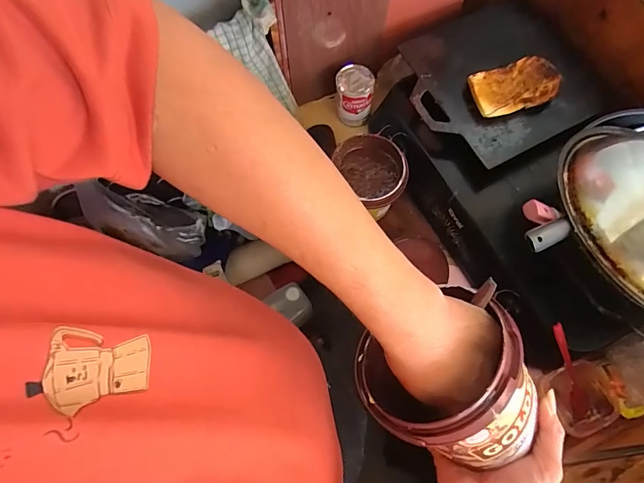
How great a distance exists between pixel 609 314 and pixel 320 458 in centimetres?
54.1

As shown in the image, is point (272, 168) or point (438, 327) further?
point (438, 327)

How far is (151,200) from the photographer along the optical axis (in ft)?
3.093

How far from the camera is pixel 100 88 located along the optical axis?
199 millimetres

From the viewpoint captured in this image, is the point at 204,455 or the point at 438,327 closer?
the point at 204,455

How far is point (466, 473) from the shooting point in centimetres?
34.7

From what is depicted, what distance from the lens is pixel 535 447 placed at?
1.088ft

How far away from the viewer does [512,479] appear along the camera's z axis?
32.2 centimetres

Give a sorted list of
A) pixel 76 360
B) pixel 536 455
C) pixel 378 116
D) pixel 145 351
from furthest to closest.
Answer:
pixel 378 116 > pixel 536 455 > pixel 145 351 > pixel 76 360

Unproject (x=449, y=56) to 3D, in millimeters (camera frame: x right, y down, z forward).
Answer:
(232, -334, 722)

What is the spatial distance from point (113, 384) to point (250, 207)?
4.55 inches

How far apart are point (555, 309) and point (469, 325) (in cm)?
46.1

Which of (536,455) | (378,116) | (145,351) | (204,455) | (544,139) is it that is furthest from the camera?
(378,116)

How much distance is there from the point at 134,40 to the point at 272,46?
58.2 centimetres

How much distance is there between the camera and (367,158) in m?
0.712

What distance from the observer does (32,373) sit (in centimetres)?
17.7

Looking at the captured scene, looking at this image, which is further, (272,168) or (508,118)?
(508,118)

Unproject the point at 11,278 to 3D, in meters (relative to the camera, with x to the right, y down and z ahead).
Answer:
(-0.135, 0.016, 0.187)

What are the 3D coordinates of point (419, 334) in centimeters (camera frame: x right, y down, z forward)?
(6.7, 6.3, 27.3)

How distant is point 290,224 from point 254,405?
0.417 ft

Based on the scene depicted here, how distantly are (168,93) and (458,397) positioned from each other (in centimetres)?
27.8

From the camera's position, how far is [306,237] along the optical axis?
25.1 cm

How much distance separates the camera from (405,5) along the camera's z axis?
0.732 meters
